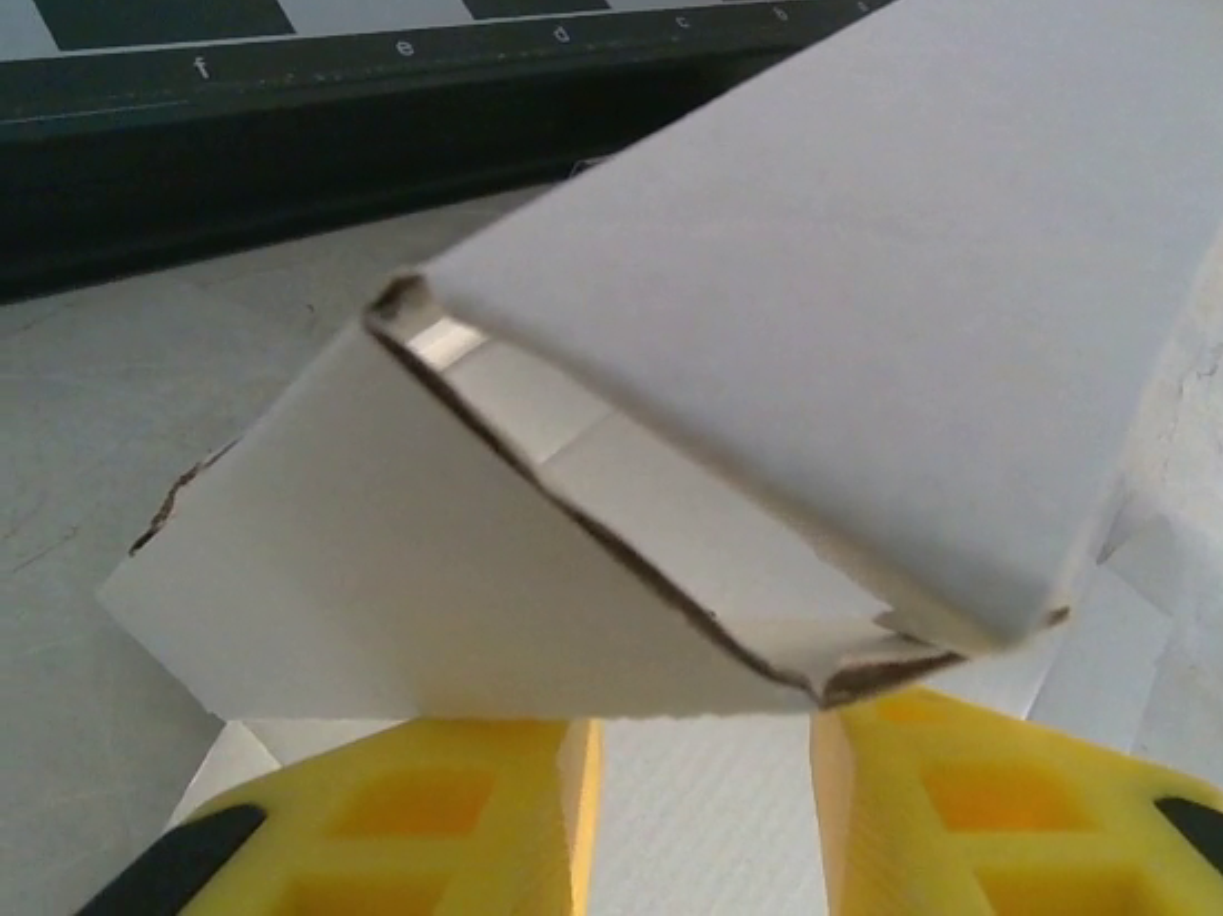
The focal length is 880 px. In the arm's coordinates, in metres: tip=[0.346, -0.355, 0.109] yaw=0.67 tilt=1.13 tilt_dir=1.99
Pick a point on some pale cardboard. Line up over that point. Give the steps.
Pale cardboard: pixel (872, 299)
Where the gripper would land: (486, 829)
Offset right in the picture ≈ -0.019 m, ignoring height (the point only appears right of the landing spot because of the viewpoint)
Offset up in the picture ≈ 0.006 m
Picture right, in the arm's axes = (cos(yaw), sin(yaw)) = (cos(0.67), sin(0.67)) = (0.784, 0.621)
Picture up, in the arm's axes = (-sin(yaw), cos(yaw)) = (-0.621, 0.784)
Move = offset right * picture right + offset up * picture up = -0.019 * (0.784, 0.621) + 0.006 * (-0.621, 0.784) = (-0.019, -0.007) m
Goal = tip + move = (0.346, -0.355) + (-0.019, -0.007) = (0.327, -0.362) m
Length of the move = sqrt((-0.019)^2 + (-0.007)^2) = 0.02025 m
Already lined up (within 0.02 m)? 0.02025 >= 0.02, so no
